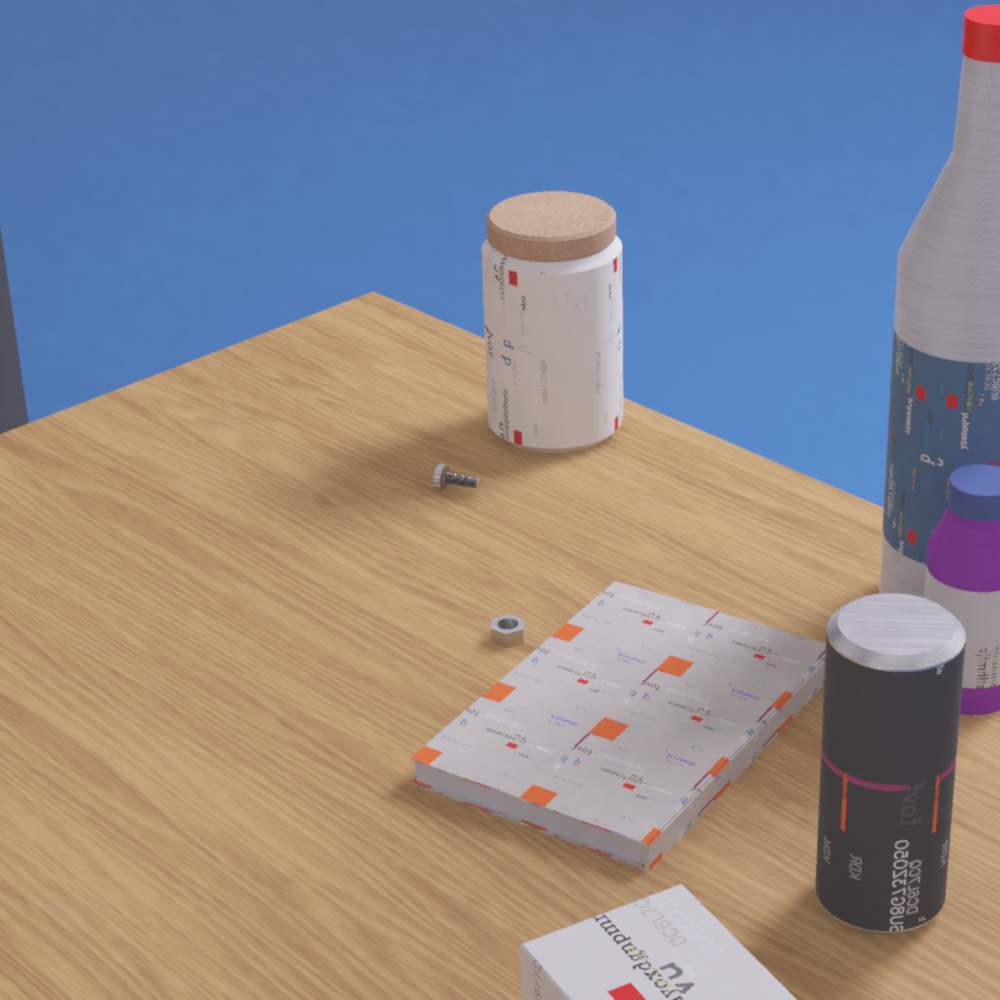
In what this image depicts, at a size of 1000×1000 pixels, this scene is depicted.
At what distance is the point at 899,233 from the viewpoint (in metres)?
3.422

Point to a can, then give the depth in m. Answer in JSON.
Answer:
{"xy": [888, 761], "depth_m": 0.885}

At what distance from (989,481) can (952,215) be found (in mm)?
121

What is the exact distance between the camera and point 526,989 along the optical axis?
32.36 inches

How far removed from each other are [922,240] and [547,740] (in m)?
0.285

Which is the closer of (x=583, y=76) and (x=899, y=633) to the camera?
(x=899, y=633)

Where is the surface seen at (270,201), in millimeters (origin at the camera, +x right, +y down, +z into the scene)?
(-361, -470, 3618)

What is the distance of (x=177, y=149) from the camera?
384.2 centimetres

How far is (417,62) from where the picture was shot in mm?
4213

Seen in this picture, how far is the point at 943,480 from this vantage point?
108.3cm

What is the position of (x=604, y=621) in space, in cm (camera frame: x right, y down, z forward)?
(5.1, 5.9, 112.1)

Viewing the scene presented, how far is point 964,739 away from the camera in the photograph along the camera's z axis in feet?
3.439

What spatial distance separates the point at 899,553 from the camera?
44.06 inches

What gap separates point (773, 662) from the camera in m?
1.084

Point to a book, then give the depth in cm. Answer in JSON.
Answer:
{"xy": [625, 723], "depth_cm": 104.3}

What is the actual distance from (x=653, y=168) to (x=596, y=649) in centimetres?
267.2

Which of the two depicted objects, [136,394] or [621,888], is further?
[136,394]

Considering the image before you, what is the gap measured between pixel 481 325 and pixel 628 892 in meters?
2.257

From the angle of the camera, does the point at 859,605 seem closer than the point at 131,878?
Yes
